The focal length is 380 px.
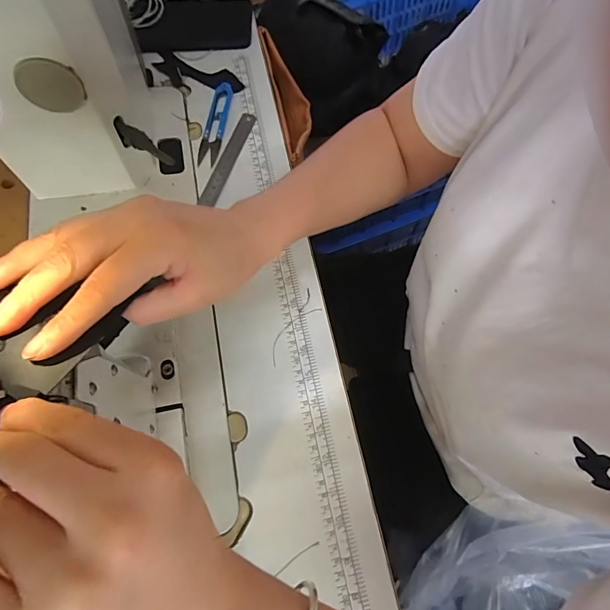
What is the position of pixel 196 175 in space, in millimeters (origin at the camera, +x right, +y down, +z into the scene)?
(-127, -152, 445)

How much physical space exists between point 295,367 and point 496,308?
0.611 feet

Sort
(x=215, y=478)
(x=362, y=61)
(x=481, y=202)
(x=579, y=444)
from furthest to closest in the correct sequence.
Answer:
(x=362, y=61)
(x=215, y=478)
(x=481, y=202)
(x=579, y=444)

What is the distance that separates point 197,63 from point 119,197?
8.70 inches

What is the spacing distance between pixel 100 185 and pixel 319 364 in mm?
306

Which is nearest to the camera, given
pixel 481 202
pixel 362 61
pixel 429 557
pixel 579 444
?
pixel 579 444

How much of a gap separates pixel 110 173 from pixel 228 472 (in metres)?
0.327

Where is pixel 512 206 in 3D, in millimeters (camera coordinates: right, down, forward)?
(137, -65, 250)

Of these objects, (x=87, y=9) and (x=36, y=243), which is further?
(x=87, y=9)

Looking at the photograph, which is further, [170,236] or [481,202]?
[481,202]

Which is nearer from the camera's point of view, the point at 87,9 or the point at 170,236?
the point at 170,236

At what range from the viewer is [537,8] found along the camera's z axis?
216 mm

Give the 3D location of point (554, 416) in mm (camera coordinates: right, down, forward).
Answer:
(139, 62, 212)

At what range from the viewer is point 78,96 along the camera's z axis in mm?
320

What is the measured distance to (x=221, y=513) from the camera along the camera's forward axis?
0.327 metres

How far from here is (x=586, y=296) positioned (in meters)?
0.216

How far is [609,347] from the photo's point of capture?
20.0 cm

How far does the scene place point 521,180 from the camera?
24.1 cm

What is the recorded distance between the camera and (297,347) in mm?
377

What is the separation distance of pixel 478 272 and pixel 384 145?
5.77 inches

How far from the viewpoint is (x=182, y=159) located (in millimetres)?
461

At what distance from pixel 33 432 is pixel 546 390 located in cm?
25.8

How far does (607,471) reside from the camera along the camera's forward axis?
0.616 feet
